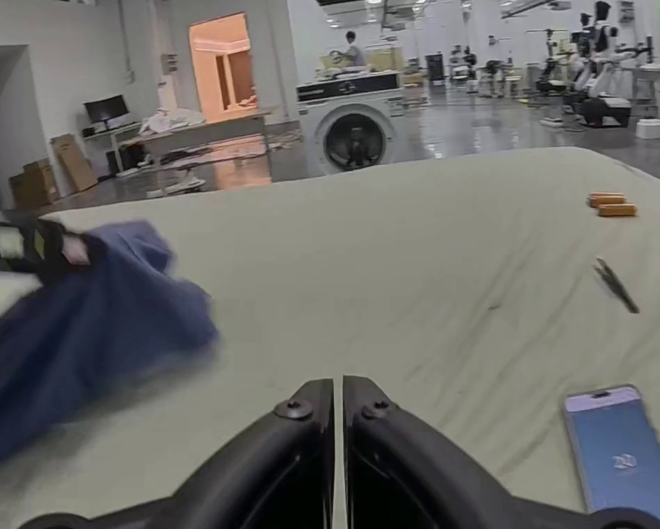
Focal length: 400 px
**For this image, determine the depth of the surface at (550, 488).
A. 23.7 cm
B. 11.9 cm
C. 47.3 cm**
A. 23.7 cm

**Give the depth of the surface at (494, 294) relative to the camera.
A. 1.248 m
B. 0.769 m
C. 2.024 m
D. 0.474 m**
D. 0.474 m

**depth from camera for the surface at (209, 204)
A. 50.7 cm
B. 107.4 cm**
B. 107.4 cm

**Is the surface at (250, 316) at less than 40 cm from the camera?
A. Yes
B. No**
B. No

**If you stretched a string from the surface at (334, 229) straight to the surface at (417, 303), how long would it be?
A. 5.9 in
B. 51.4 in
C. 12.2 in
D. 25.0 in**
C. 12.2 in

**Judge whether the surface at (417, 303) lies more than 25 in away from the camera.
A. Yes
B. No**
B. No

